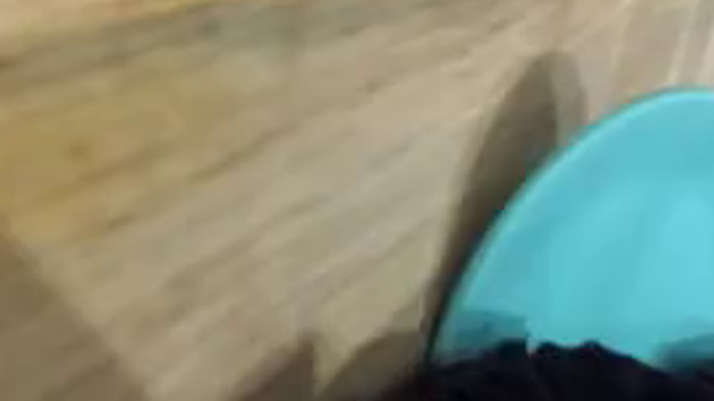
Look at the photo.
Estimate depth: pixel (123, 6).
Looks like 9.6 centimetres.
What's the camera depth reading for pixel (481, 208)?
I'd estimate 18.1 centimetres.
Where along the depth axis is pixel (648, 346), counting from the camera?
Somewhere near 21.5 centimetres.
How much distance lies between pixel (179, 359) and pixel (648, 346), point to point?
roughly 13.2 centimetres
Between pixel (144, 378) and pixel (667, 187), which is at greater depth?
Pixel (667, 187), it's more distant.
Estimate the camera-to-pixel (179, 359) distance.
Around 11.5 centimetres.
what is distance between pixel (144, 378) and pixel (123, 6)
About 4.2 centimetres.
